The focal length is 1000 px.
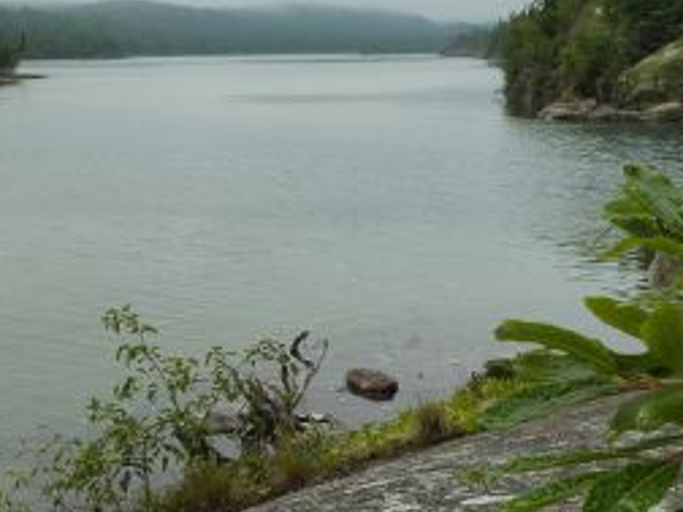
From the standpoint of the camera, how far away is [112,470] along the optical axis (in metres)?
10.0

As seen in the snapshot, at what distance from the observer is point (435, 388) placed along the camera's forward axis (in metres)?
18.6

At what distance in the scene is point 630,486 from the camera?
3.70 feet

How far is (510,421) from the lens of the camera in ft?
3.96

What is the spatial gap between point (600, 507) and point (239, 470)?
8.48 meters

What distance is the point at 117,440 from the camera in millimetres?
9930

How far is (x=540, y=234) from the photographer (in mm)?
34386

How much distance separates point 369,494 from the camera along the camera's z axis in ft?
17.3

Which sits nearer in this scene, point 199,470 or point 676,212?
point 676,212

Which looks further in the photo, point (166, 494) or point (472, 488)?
point (166, 494)

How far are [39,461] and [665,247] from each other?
48.3 feet

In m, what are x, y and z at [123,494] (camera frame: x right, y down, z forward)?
(-2.22, 2.41, 10.03)

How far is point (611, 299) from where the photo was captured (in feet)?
3.84

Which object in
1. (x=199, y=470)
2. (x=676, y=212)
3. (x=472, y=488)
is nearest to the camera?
(x=676, y=212)

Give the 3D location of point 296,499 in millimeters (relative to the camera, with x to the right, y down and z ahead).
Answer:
(-281, 1462, 6048)

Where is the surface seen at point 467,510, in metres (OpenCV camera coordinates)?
(0.53, 1.10, 4.43)

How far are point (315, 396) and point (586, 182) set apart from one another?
32146 millimetres

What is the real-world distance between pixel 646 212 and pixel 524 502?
0.50 metres

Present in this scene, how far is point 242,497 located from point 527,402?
305 inches

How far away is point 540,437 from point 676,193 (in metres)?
4.91

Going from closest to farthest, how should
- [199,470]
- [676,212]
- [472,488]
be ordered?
[676,212] < [472,488] < [199,470]

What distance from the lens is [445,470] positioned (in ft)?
18.0

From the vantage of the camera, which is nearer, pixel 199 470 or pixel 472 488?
pixel 472 488
